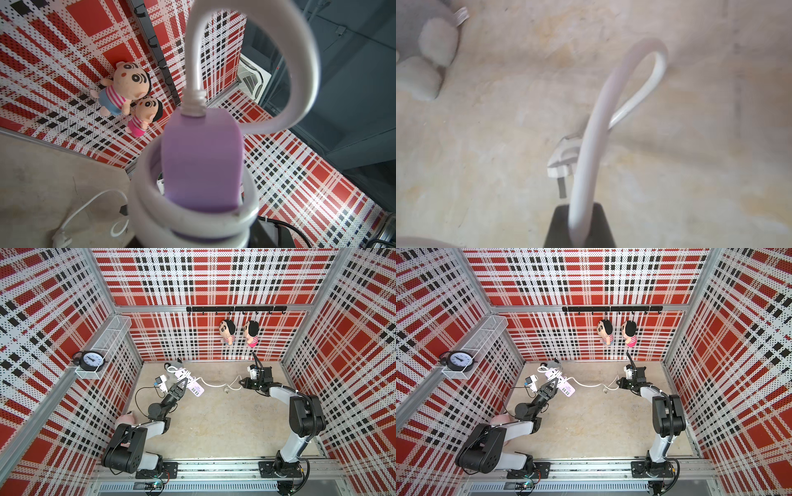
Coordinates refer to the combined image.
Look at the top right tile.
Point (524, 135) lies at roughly 11.0 in from the camera.
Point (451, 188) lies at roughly 13.3 in from the camera.
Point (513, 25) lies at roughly 12.6 in from the camera.
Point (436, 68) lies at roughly 15.1 in from the camera.
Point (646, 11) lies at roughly 8.6 in from the camera.
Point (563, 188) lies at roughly 9.5 in from the camera.
